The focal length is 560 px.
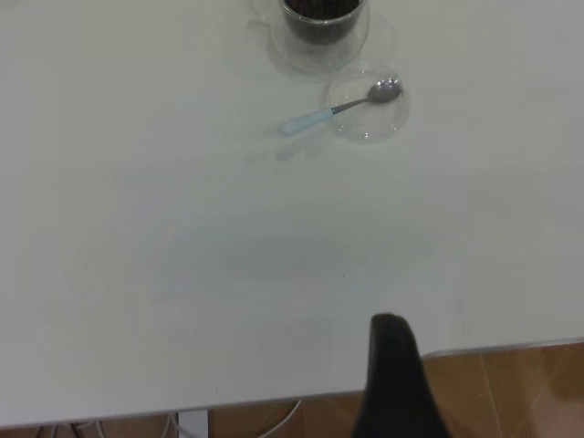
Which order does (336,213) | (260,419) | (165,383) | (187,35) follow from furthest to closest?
(260,419) > (187,35) > (336,213) > (165,383)

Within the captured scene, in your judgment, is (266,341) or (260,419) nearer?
(266,341)

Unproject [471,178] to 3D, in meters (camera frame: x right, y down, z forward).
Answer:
(0.164, -0.045, 0.531)

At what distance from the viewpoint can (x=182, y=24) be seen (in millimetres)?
613

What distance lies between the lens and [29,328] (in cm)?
47.3

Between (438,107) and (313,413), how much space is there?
0.841 metres

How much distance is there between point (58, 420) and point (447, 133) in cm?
42.8

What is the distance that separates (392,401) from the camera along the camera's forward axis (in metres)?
0.091

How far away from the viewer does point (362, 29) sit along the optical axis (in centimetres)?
59.6

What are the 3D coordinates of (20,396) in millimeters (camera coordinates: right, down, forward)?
(-221, 137, 450)

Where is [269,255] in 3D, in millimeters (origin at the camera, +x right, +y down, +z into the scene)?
(-26, 27, 500)

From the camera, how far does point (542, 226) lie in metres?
0.510

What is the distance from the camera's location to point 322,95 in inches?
22.54

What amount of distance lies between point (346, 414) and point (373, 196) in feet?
1.461

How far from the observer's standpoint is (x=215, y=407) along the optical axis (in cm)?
44.9

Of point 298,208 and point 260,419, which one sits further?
point 260,419

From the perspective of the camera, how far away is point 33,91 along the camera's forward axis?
22.65 inches

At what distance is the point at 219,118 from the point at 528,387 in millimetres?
1019

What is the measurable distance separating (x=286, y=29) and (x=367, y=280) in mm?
284

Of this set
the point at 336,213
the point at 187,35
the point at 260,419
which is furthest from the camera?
the point at 260,419

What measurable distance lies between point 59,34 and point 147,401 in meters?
0.405

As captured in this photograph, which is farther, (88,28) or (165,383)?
(88,28)

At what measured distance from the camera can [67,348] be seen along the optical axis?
1.529 feet
